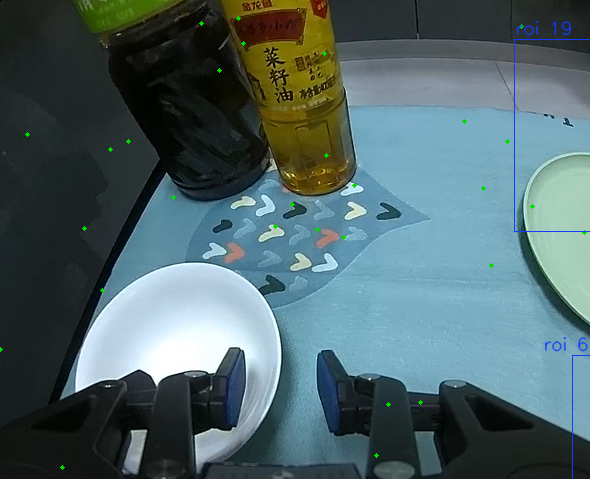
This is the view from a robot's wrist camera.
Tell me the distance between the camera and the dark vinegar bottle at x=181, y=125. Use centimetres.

22.0

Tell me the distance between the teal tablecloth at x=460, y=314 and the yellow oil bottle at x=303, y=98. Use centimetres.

13.4

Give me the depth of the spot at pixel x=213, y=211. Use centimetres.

26.1

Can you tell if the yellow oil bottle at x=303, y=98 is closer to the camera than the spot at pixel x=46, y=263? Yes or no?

Yes.

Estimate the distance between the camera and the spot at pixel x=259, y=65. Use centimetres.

18.1

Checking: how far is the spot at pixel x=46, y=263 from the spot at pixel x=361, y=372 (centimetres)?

28.9

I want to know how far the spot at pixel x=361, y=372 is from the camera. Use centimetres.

17.4

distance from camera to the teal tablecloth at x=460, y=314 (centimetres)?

17.9

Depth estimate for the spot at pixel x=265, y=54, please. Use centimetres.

17.4

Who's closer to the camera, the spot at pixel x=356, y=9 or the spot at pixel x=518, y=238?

spot at pixel x=518, y=238

